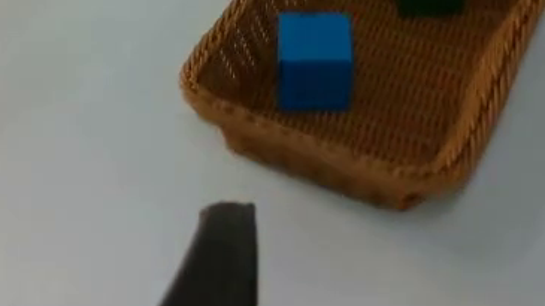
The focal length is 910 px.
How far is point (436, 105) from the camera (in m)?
0.640
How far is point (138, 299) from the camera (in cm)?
55.2
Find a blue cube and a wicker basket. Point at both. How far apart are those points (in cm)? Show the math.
Blue cube: at (317, 72), depth ≈ 61.3 cm
Wicker basket: at (433, 76), depth ≈ 66.1 cm
Difference in the image plane ≈ 8.9 cm
Depth difference = 66.1 - 61.3 = 4.8 cm
Total distance = √(difference in the image plane² + depth difference²) = √(8.9² + 4.8²) = 10.1 cm
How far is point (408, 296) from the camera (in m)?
0.545
